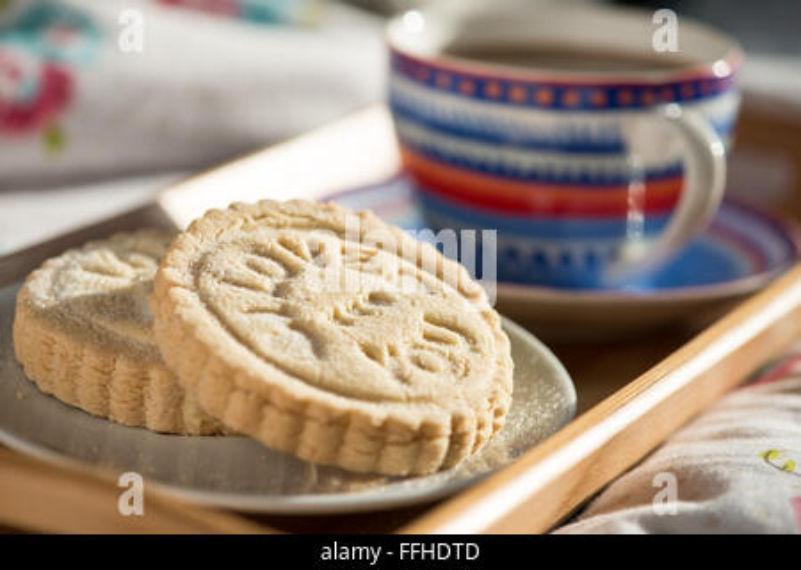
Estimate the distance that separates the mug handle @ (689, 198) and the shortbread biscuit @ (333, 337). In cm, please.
Roughly 13.9 centimeters.
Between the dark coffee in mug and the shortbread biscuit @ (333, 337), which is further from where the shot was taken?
The dark coffee in mug.
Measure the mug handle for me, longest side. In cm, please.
Roughly 4.7 centimeters.
